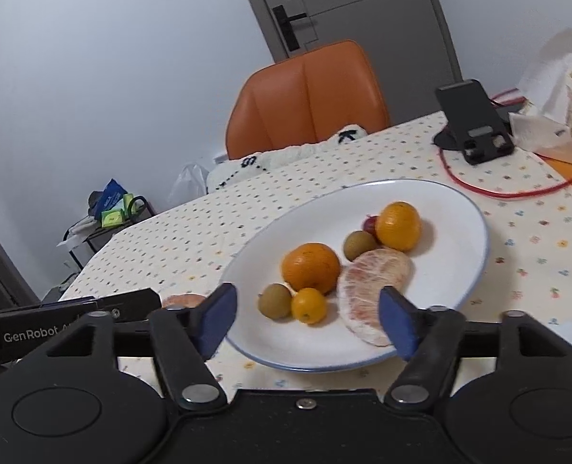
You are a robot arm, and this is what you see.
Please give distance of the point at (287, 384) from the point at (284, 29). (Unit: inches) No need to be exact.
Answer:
66 in.
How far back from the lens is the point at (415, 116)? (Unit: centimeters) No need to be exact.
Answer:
170 cm.
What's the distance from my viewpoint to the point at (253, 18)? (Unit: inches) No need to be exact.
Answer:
59 in.
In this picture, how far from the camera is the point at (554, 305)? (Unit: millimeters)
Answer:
171 mm.
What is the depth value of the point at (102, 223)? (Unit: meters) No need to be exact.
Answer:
1.87 m.
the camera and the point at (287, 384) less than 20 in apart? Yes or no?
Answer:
Yes.
